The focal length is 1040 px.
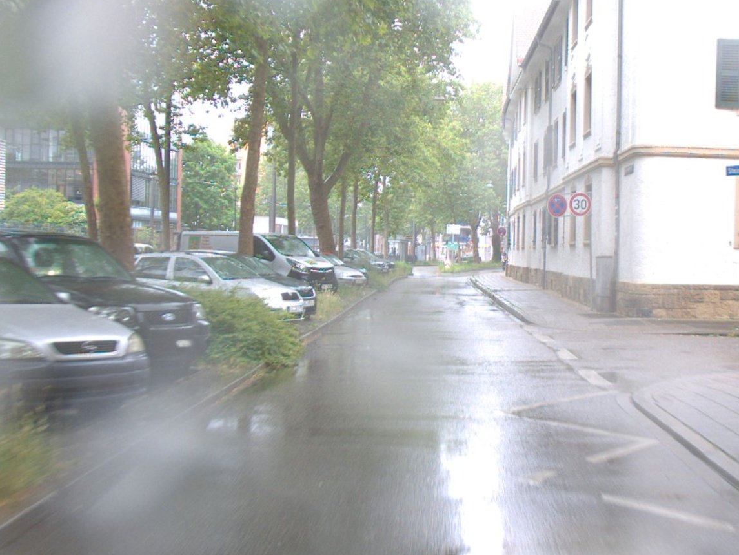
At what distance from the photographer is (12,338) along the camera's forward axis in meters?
8.29

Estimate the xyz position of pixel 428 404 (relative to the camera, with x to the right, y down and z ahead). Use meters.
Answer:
(0.60, 1.22, 10.62)

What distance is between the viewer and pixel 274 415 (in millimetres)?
9937

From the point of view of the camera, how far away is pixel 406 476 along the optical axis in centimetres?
717

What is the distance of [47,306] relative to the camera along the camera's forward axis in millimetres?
8688

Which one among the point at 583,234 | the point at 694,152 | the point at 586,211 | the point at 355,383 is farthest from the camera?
the point at 583,234

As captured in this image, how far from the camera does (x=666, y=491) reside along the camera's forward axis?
23578 mm

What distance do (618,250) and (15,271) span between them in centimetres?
2021

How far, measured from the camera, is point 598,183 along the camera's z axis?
27266 millimetres

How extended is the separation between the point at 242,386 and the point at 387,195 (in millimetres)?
59682

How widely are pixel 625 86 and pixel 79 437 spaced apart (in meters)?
20.1

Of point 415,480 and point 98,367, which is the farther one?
point 98,367

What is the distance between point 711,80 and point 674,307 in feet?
16.7

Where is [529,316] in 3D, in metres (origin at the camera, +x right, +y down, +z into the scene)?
(4.21, 0.97, 27.27)

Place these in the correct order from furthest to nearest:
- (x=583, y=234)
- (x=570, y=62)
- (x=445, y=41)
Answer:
(x=445, y=41), (x=570, y=62), (x=583, y=234)

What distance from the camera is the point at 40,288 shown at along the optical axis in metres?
8.42

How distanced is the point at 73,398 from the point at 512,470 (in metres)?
3.48

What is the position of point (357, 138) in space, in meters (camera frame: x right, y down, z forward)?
(-0.50, -5.61, 44.33)

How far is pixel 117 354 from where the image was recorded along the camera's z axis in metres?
8.64

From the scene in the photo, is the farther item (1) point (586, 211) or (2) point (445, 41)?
(2) point (445, 41)

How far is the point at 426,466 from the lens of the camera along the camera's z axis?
7441 millimetres

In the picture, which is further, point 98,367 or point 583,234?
point 583,234

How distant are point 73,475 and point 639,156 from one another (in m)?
18.0
